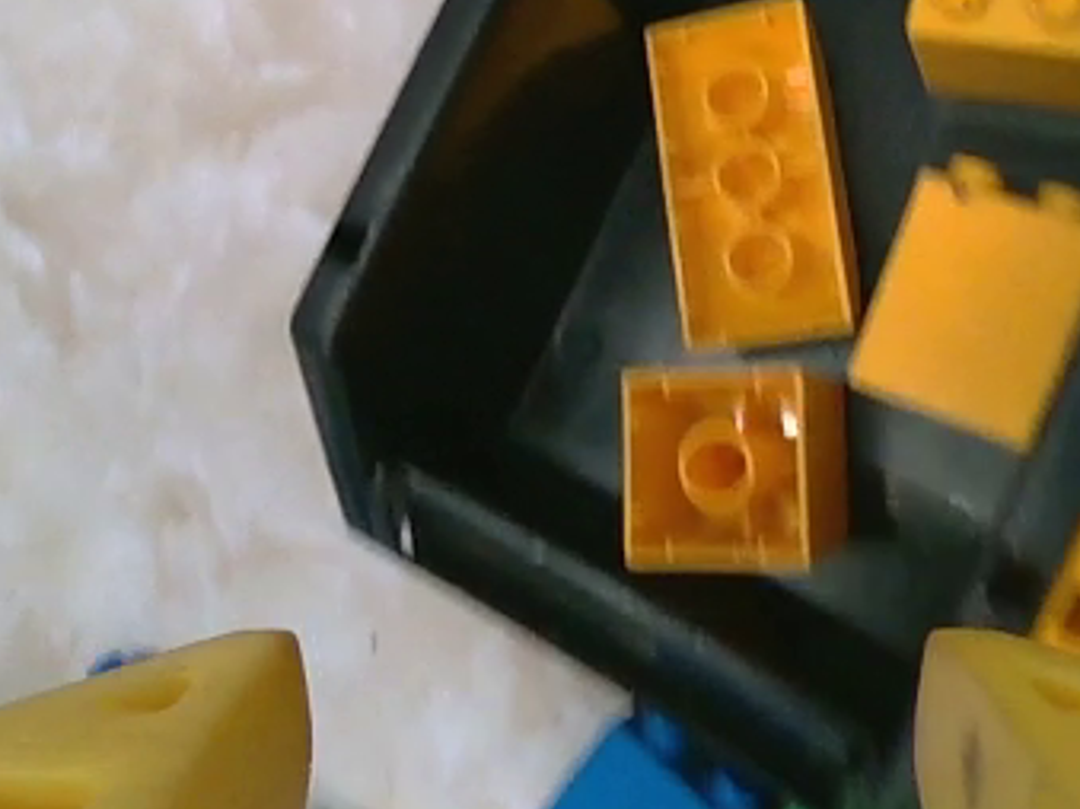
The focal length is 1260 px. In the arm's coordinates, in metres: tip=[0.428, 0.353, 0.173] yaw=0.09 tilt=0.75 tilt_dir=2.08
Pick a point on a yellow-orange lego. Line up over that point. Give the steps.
Yellow-orange lego: at (743, 113)
Where the gripper would land: (904, 576)
Offset right in the image ≈ -0.023 m
Offset up in the image ≈ 0.086 m
Image right, in the arm's axes = (cos(yaw), sin(yaw)) = (cos(0.09), sin(0.09)) = (0.996, 0.090)
Image up, in the arm's axes = (-sin(yaw), cos(yaw)) = (-0.090, 0.996)
Move = offset right × image right + offset up × image up = -0.023 × (0.996, 0.090) + 0.086 × (-0.090, 0.996) = (-0.031, 0.084) m
Target = tip + move = (0.428, 0.353) + (-0.031, 0.084) = (0.397, 0.437) m
Length of the move = √((-0.031)² + 0.084²) = 0.090 m
Lined up before moving (within 0.02 m)? 0.090 ≥ 0.02, so no
